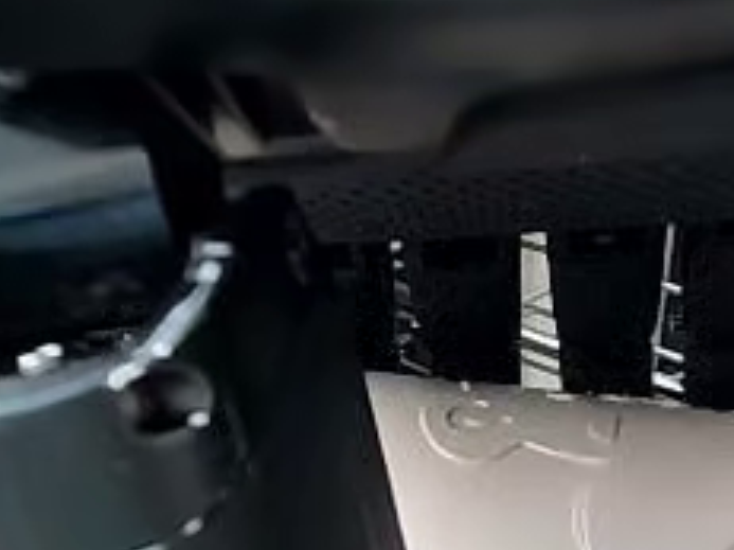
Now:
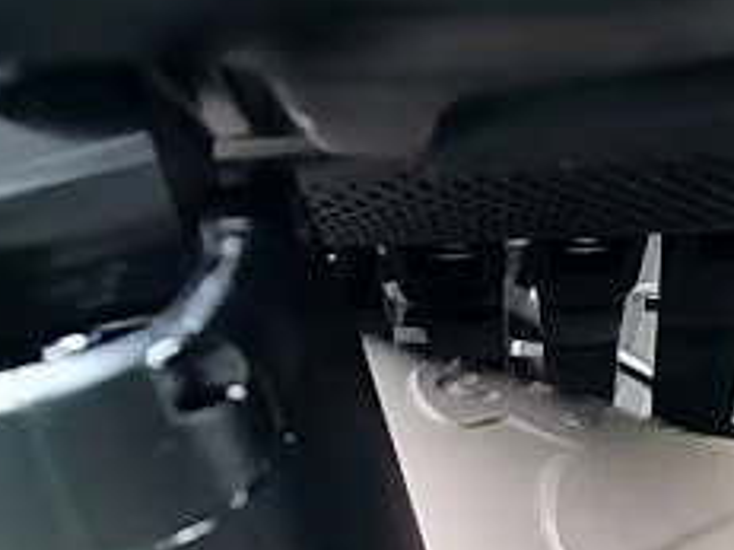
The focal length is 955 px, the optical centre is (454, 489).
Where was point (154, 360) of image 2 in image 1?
moved
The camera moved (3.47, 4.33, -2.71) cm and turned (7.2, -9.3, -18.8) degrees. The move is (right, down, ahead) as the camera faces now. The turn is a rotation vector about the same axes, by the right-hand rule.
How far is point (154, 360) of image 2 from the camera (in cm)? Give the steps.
Match in image 1: it moved, so can't triangulate
Estimated depth ≈ 5.1 cm
